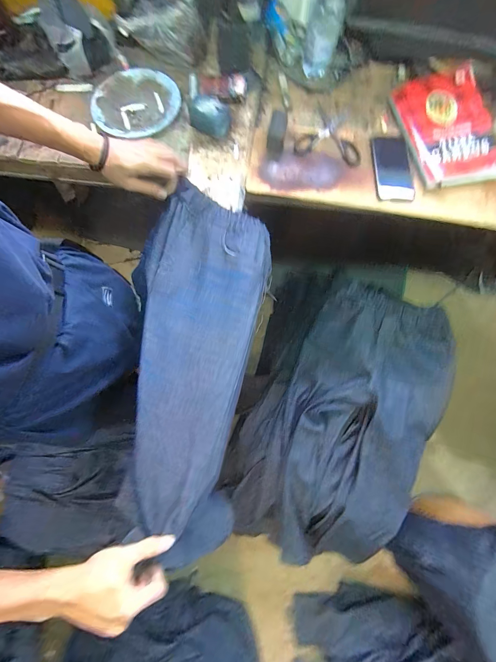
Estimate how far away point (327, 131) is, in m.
0.63
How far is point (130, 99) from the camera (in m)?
0.64
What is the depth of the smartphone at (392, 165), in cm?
62.0
